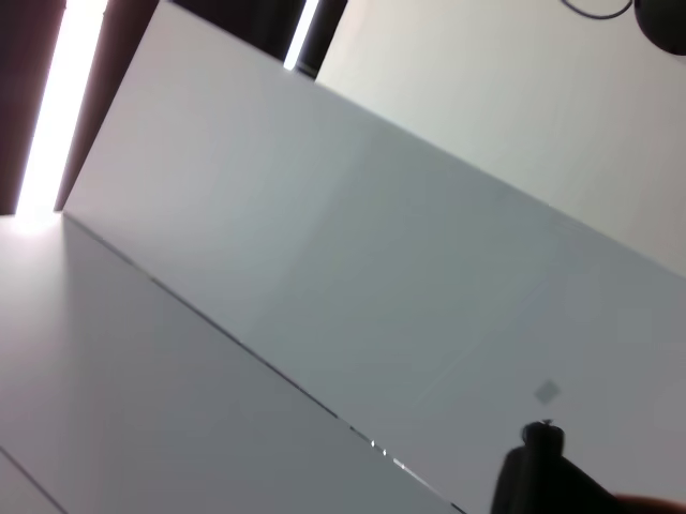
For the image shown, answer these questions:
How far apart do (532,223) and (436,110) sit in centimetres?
127.1

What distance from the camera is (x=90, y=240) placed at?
103.0 centimetres

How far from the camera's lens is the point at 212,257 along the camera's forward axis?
3.094 ft

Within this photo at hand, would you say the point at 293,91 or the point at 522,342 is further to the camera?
the point at 293,91

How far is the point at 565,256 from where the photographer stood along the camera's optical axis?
732 mm

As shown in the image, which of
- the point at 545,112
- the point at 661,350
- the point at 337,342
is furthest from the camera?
the point at 545,112

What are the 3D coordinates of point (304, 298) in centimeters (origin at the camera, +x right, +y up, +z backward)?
(-4.2, -5.2, -87.7)

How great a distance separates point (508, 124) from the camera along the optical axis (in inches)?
72.64

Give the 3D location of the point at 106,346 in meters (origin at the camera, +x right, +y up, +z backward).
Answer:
(-0.284, -0.107, -0.815)

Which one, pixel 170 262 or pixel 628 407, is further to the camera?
pixel 170 262

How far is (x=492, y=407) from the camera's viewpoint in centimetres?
77.1

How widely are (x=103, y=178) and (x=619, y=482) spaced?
82.7cm

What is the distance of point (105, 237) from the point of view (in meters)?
1.038

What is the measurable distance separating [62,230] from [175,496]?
539 mm

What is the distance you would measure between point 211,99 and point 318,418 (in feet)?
1.535

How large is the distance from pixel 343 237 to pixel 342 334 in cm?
12.8

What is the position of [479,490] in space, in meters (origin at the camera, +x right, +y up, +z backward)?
(0.170, -0.275, -0.780)

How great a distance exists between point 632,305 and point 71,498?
59.4 centimetres

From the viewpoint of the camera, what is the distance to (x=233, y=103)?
0.913 m

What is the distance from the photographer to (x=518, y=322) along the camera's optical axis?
755 millimetres

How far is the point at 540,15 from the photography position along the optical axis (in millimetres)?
1802

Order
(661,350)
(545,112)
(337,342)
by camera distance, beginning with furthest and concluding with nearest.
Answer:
(545,112) > (337,342) > (661,350)

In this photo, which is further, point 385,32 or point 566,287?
point 385,32
